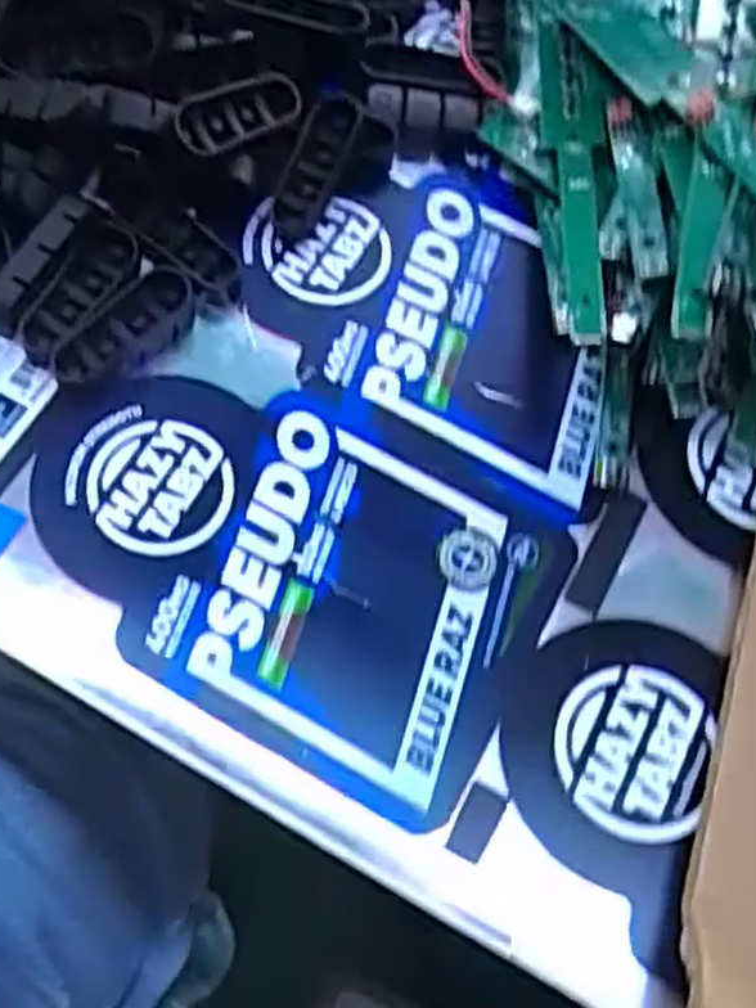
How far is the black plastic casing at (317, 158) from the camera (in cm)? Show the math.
Edges: (345, 95), (286, 241)
Physical size ≈ 5.0 cm
Size in pixels = sqrt((345 - 286)^2 + (241 - 95)^2) = 157 px
Focal length ≈ 1030 px
Depth = focal length * physical size / size in pixels = 1030 * 5.0 / 157 = 32.8 cm
